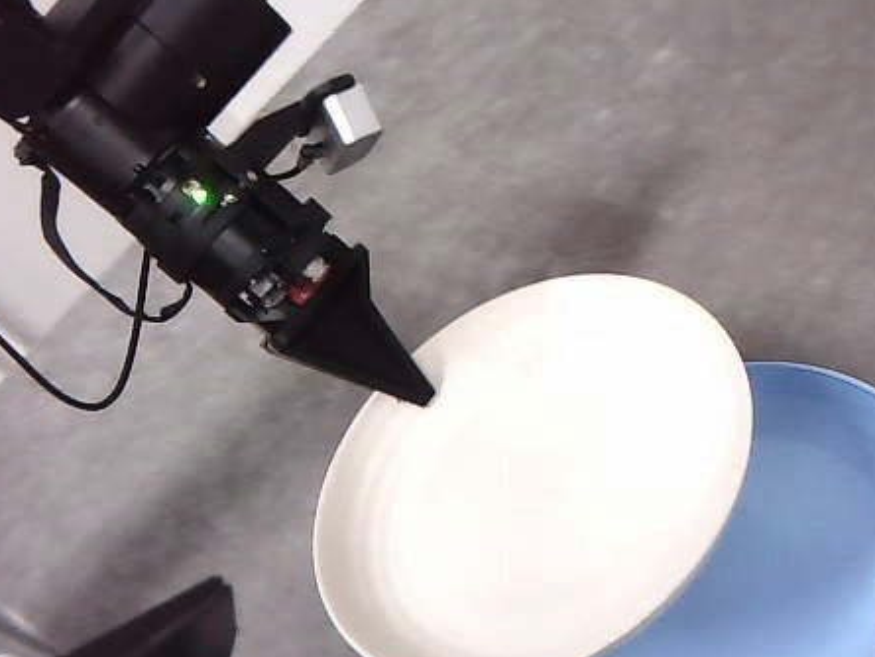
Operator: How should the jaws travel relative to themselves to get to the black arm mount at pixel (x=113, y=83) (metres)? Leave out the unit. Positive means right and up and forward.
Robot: -0.176, +0.058, +0.269
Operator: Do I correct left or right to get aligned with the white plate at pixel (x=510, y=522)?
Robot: left
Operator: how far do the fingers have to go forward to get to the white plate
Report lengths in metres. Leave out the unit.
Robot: 0.234
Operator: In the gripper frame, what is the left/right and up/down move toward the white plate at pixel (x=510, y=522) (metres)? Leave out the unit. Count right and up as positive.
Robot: -0.021, -0.120
